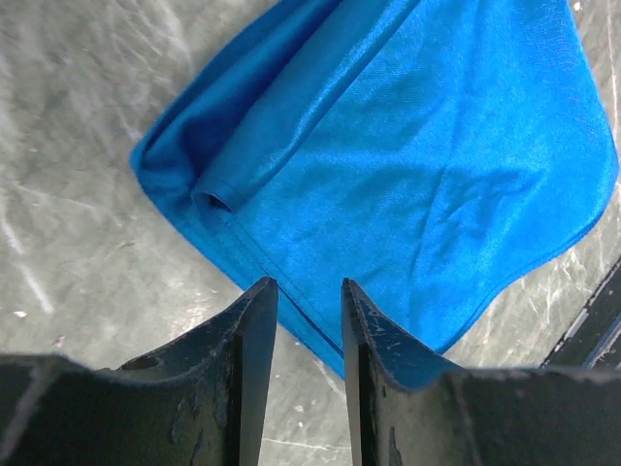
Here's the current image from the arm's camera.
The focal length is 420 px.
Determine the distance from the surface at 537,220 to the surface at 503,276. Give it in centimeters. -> Around 5 cm.
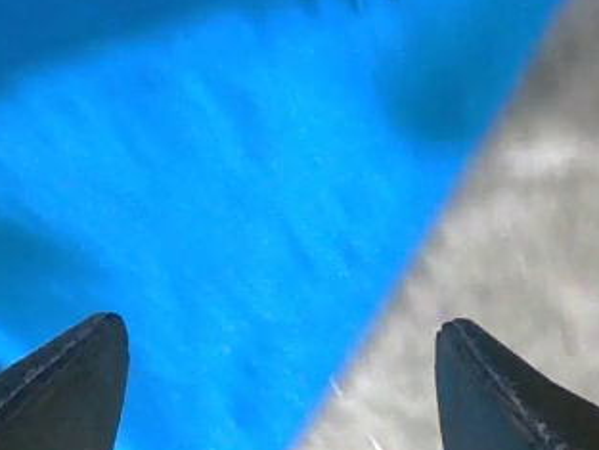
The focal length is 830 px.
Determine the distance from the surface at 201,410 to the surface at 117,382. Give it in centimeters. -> Around 12 cm.
